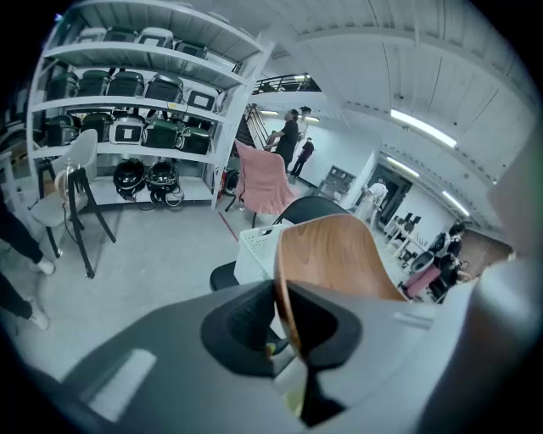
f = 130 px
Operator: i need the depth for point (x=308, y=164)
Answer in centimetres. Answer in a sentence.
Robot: The depth of point (x=308, y=164) is 442.9 cm.
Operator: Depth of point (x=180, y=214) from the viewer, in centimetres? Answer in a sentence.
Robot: The range from the camera to point (x=180, y=214) is 115.9 cm.
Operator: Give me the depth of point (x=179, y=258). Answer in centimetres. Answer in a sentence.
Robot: From the lens, point (x=179, y=258) is about 79.1 cm away.
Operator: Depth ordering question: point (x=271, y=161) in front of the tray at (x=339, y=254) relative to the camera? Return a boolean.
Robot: False
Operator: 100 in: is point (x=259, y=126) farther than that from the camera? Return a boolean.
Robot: True
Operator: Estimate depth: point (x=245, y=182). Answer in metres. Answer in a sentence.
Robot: Measured from the camera, point (x=245, y=182) is 1.166 m away.
